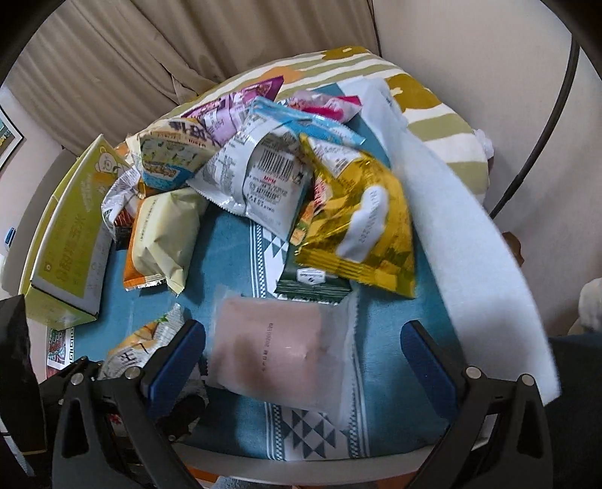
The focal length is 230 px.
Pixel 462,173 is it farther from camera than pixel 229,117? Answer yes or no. yes
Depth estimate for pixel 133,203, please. 22 centimetres
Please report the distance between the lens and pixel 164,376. 6 centimetres
